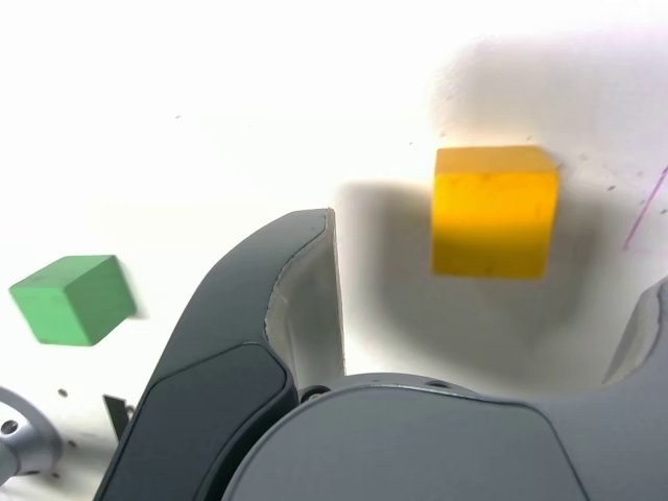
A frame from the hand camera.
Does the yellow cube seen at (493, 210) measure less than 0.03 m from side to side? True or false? False
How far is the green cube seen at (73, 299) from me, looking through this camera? 0.219 m
